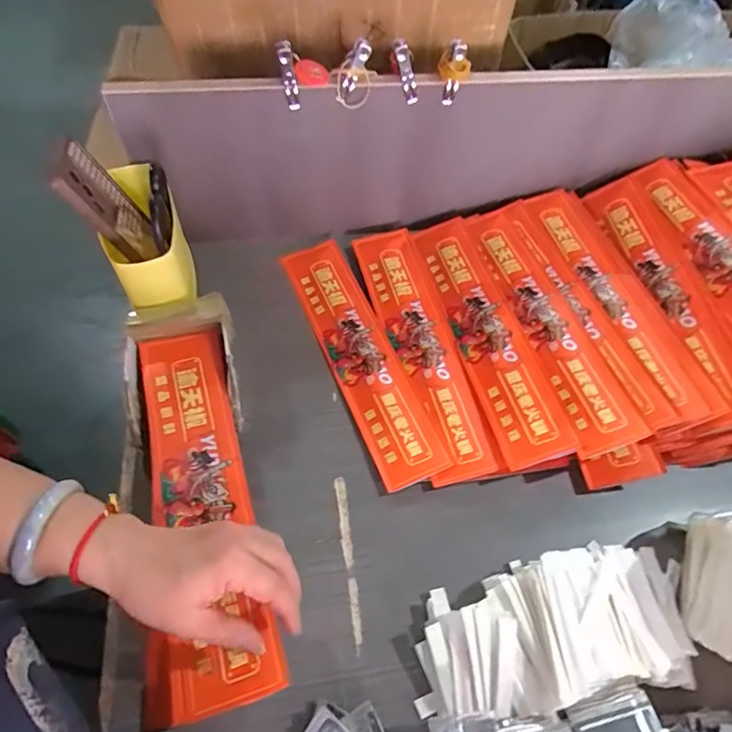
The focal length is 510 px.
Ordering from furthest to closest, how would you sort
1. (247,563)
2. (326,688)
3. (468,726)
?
(326,688)
(468,726)
(247,563)

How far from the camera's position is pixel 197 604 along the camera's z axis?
1.066 ft

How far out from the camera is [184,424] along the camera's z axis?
19.23 inches

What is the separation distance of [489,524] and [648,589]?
0.469ft

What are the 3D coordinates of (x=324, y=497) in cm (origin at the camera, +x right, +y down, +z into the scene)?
(-4.1, 12.8, 49.4)

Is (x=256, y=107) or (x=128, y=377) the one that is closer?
(x=128, y=377)

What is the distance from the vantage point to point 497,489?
1.690 ft

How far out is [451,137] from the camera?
1.894 ft

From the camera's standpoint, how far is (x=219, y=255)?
0.651 meters

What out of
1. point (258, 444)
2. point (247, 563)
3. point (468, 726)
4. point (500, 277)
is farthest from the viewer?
point (500, 277)

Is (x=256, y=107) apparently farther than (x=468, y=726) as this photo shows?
Yes

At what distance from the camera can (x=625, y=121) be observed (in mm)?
588

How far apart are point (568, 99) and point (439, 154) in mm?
148

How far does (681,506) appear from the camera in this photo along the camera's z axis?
507 mm

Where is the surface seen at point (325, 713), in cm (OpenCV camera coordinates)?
(-3.1, 26.2, 38.3)

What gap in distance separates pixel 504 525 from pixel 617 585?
0.108m

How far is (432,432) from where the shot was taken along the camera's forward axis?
518 millimetres

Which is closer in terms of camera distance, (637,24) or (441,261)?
(441,261)

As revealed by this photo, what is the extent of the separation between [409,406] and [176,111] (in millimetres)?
405

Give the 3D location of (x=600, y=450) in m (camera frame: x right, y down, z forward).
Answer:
(0.219, 0.079, 0.474)

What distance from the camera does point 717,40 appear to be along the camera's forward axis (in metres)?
0.749

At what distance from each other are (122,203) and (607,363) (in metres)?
0.534

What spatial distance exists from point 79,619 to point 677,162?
847 millimetres
